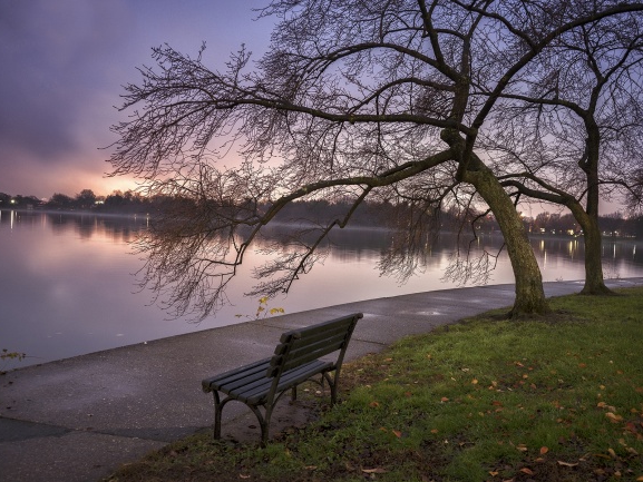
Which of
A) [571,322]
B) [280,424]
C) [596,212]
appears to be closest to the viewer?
[280,424]

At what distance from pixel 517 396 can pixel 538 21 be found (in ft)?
19.9

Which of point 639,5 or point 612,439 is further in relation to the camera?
point 639,5

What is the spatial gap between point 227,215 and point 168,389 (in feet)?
8.66

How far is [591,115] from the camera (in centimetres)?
1439

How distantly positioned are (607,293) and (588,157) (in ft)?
12.6

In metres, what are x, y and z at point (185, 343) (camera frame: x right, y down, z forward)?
(-2.16, 1.63, 8.52)

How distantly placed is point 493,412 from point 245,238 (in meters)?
4.91

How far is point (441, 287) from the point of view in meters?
24.0

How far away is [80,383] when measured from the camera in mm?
6264

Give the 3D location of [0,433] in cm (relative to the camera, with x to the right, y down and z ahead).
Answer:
(-282, 170, 474)

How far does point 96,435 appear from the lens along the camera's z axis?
4759mm

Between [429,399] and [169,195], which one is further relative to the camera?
[169,195]

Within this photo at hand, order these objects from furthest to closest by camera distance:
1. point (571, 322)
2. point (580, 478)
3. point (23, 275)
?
point (23, 275) > point (571, 322) > point (580, 478)

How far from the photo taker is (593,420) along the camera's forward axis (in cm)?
462

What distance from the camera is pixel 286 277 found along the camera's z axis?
8690 millimetres

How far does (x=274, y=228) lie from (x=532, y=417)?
6.26 meters

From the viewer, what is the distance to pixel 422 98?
385 inches

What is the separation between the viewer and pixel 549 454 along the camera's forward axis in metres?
4.09

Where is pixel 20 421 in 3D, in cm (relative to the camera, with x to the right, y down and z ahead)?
(-281, 169, 503)

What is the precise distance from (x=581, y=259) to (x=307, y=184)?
51349 mm

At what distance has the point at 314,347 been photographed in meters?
4.98

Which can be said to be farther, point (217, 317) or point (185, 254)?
point (217, 317)
